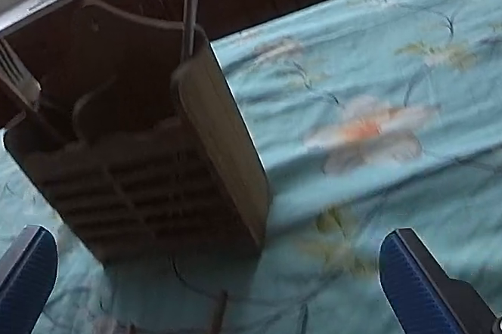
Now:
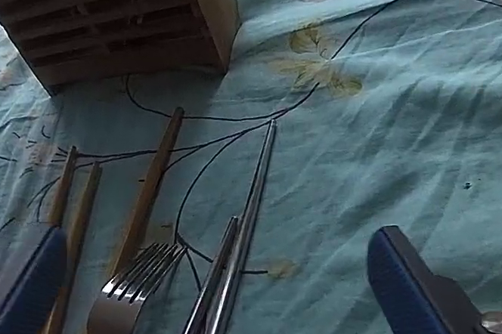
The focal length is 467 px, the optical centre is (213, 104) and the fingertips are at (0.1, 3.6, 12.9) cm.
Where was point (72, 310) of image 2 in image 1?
out of view
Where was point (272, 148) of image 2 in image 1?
[304, 328]
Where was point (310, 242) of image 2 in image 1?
out of view
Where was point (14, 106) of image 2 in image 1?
[70, 276]
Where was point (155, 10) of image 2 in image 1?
[194, 207]
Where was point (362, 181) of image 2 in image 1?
out of view
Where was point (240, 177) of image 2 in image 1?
out of view
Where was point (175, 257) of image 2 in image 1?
out of view
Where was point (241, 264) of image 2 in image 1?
out of view
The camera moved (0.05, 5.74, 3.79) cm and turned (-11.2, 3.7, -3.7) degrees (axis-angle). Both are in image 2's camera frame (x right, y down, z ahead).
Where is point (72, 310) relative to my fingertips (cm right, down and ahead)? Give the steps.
Match in image 1: out of view, so can't triangulate
Depth ≈ 18.0 cm
Right of the camera ≈ -6.1 cm
Down from the camera ≈ 8.9 cm
From the fingertips = (right, down, depth) − fingertips = (-6.1, 8.9, 18.0) − (0.1, 3.6, 12.9) = (-6.2, 5.3, 5.1) cm
Would closing now pinch that exact spot? no
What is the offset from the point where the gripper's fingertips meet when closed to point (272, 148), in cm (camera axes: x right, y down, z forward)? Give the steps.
Match in image 1: (304, 328)
Lens distortion: too large to triangulate
Depth ≈ 21.0 cm
Right of the camera = (x − centre x) × depth ÷ focal length = (272 − 213) × 21.0 ÷ 467 = 2.7 cm
Down from the camera = (y − centre y) × depth ÷ focal length = (148 − 104) × 21.0 ÷ 467 = 2.0 cm
From the fingertips = (right, down, depth) − fingertips = (2.7, 2.0, 21.0) − (0.1, 3.6, 12.9) = (2.6, -1.6, 8.1) cm
Would closing now pinch that exact spot? no
